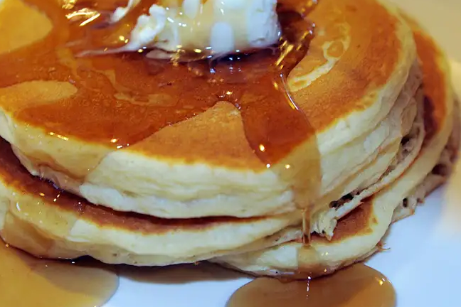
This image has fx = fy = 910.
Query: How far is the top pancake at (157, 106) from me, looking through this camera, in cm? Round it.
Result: 25
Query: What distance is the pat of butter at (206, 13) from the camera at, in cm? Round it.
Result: 26
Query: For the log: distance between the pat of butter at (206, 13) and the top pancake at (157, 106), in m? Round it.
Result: 0.03
